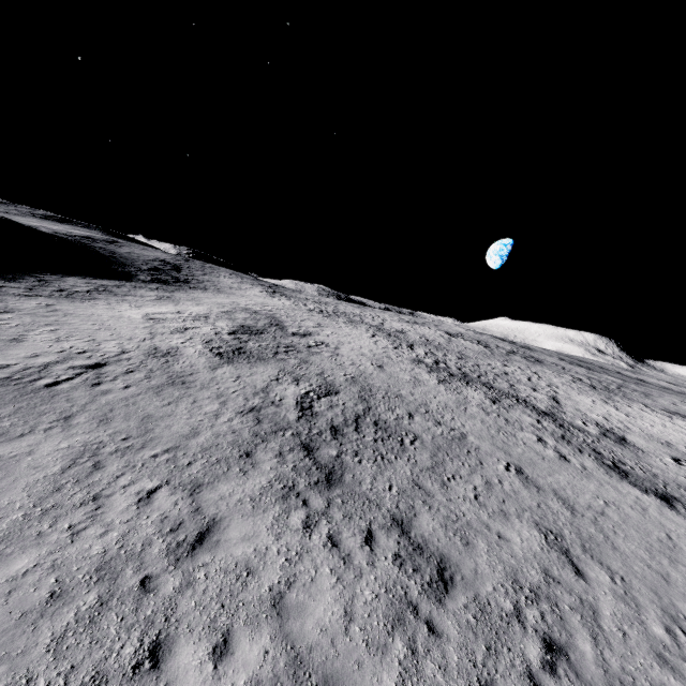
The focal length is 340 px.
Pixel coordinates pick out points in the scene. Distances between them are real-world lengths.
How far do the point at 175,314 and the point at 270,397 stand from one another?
58.6ft

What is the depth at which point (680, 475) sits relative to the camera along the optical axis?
55.1ft

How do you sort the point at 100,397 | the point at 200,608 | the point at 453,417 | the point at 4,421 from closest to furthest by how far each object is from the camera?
the point at 200,608 < the point at 4,421 < the point at 100,397 < the point at 453,417

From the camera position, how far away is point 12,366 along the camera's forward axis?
1344cm

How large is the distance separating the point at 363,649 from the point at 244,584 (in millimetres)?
2624

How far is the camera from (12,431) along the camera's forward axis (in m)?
9.90

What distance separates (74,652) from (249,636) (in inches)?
107

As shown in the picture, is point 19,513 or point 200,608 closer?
point 200,608

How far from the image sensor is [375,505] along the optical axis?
10.3 m

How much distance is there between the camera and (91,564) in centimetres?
683

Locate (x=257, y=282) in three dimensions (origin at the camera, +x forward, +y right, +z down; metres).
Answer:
(79.88, -19.84, -14.10)

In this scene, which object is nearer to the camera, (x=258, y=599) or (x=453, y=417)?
(x=258, y=599)

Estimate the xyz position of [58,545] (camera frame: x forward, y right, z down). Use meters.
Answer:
(7.05, -5.85, 4.15)

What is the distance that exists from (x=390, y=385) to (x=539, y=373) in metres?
24.7

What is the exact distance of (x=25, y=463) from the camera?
887 cm

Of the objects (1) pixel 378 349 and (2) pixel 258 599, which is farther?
(1) pixel 378 349

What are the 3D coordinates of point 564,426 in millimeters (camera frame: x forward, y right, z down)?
(20734, 13380, 5022)

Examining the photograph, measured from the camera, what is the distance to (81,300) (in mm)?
27312

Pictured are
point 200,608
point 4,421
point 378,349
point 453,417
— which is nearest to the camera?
point 200,608

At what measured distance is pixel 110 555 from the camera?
279 inches

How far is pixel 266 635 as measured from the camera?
6.31 meters

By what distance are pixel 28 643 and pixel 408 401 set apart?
16.5 metres

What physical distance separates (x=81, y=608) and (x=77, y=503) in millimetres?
2757
